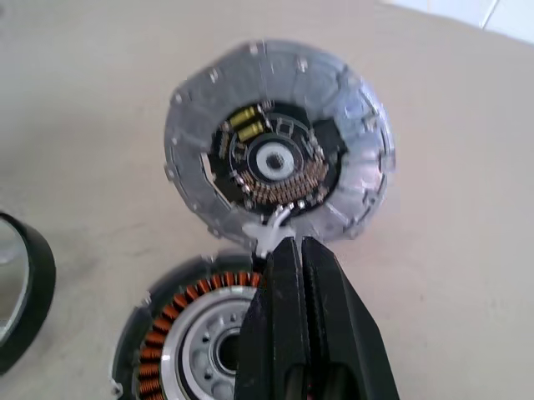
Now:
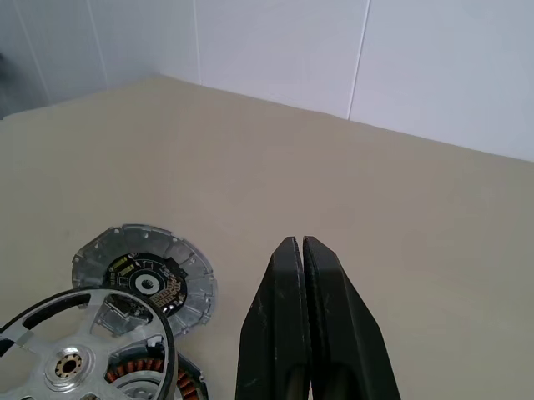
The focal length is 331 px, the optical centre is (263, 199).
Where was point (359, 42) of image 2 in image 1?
out of view
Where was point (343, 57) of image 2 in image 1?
out of view
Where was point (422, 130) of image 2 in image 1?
out of view
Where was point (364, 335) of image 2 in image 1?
on the gripper
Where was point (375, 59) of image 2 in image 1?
out of view
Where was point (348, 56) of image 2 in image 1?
out of view
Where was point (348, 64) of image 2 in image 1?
out of view
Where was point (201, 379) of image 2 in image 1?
hidden
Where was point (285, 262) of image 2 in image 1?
on the gripper
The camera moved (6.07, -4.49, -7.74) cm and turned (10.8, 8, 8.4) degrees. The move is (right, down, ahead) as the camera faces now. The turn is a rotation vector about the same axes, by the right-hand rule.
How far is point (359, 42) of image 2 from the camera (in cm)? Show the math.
In image 1: out of view, so can't triangulate
Depth by eye ≈ 51.7 cm
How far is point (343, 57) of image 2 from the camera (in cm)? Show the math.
In image 1: out of view, so can't triangulate
Depth by eye ≈ 53.7 cm
